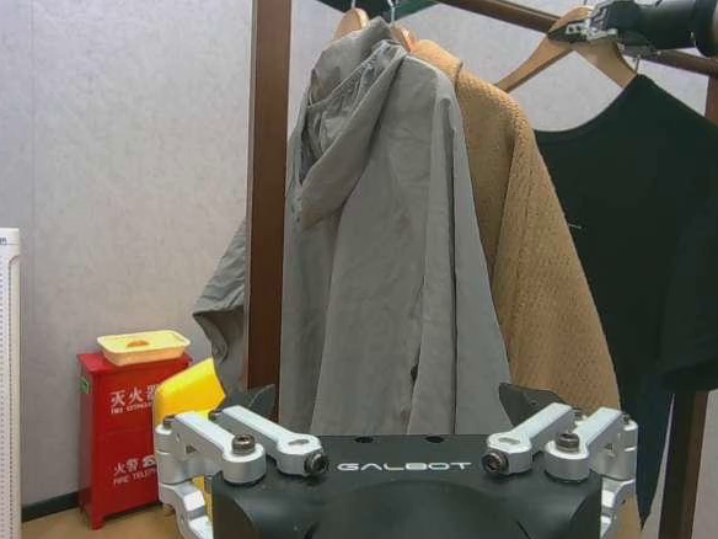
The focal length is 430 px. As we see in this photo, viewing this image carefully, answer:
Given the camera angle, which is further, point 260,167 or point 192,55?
point 192,55

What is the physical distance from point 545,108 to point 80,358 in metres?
1.848

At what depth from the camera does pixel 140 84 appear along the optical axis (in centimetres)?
154.1

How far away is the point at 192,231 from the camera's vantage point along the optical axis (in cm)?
168.8

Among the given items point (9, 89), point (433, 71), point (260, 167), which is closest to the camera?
point (433, 71)

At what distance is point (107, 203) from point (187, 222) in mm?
288

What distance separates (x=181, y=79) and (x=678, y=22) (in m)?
1.650

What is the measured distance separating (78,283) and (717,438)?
6.755 feet

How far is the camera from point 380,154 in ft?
1.499

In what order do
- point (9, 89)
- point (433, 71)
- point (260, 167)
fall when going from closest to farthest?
point (433, 71)
point (260, 167)
point (9, 89)

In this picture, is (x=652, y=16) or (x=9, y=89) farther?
(x=9, y=89)

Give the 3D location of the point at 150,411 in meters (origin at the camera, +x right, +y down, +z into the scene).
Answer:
(-0.707, 0.482, 1.429)

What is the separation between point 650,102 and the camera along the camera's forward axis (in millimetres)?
450

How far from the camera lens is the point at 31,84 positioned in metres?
1.321

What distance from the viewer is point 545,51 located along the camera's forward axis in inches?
20.77

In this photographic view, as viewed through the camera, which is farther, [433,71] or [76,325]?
[76,325]

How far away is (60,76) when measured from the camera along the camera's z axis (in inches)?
54.04

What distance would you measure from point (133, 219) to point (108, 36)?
2.072ft

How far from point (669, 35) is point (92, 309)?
1640 mm

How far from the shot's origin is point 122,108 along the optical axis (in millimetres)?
1501

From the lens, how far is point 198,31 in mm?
1622

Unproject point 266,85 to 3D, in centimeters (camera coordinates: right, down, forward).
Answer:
(-11.3, -22.3, 52.3)

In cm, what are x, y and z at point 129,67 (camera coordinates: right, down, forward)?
(-81.7, -72.1, 151.4)
